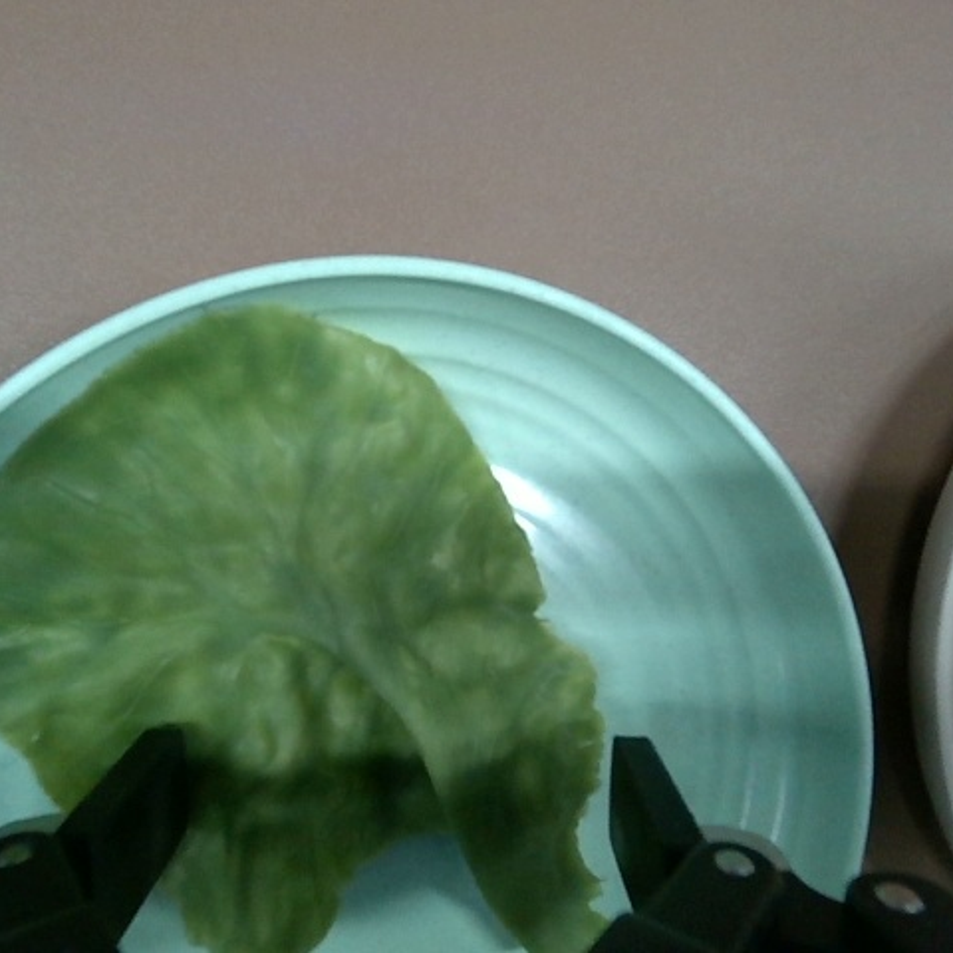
<question>How far off is the green lettuce from the hand's fingertips? (in mm) Digits only.</question>
<answer>62</answer>
<question>how much do i slide the jaws over and up or down so they're lined up on the mint green plate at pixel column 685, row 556
(in mm) Digits only. Use signs: + is left and up.</question>
<answer>[-62, +46]</answer>
<question>how far away is the mint green plate from the camera in this shot
(in mm) Digits only.</question>
<answer>166</answer>
